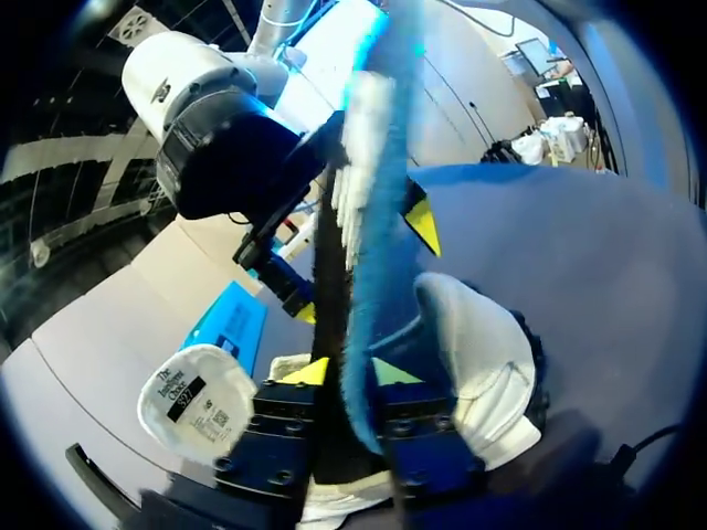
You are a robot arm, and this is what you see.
From where this photo was taken, how far away is the surface at 547,313 (cm)? Tell me briefly.
The surface at 547,313 is at a depth of 13cm.
From where this photo was taken, how far away is the surface at 233,407 (cm)? Tell me briefly.
The surface at 233,407 is at a depth of 12cm.
From where this photo was taken, how far away is the surface at 492,158 (cm)? Tell me briefly.
The surface at 492,158 is at a depth of 170cm.
From where this photo was taken, how far away is the surface at 301,92 (cm)? Tell me briefly.
The surface at 301,92 is at a depth of 132cm.
From where this photo was taken, how far away is the surface at 512,134 (cm)? Tell me briefly.
The surface at 512,134 is at a depth of 171cm.
From where this photo was taken, how far away is the surface at 186,332 (cm)? Tell me briefly.
The surface at 186,332 is at a depth of 184cm.
What's the range from the camera to the surface at 440,226 (cm)? Tell me briefly.
The depth at the surface at 440,226 is 34cm.
